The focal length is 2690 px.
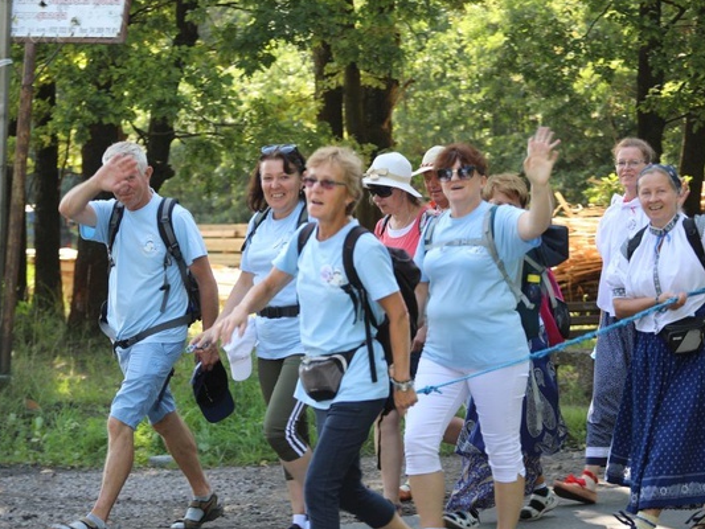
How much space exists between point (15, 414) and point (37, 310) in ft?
38.0

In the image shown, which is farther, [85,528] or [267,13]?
[267,13]

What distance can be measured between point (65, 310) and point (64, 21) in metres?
15.3

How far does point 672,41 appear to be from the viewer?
29.3 metres

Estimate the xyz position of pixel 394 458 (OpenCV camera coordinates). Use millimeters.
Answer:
(214, 978, 13554)

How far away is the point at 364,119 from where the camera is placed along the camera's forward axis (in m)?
36.1

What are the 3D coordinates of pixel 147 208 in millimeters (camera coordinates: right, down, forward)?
(-1005, -276, 13152)

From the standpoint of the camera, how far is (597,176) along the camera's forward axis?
6255 cm

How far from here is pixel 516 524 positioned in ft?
41.8

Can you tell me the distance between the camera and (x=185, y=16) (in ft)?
91.4

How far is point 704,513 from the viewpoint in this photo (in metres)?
13.4

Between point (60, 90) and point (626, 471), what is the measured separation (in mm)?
14648

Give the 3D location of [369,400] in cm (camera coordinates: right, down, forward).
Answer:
(7, 53, 1048)

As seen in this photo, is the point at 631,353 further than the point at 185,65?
No

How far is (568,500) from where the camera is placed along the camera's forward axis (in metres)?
15.4

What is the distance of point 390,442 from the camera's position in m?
13.6

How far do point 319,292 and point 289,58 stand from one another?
1925 inches

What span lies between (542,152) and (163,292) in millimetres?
2560

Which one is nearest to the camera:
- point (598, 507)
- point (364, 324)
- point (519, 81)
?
point (364, 324)

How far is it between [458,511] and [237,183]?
54.7 feet

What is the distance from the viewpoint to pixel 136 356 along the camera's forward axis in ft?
42.4

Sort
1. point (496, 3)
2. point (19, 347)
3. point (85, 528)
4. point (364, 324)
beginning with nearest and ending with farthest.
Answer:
point (364, 324) < point (85, 528) < point (19, 347) < point (496, 3)

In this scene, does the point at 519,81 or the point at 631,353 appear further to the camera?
the point at 519,81
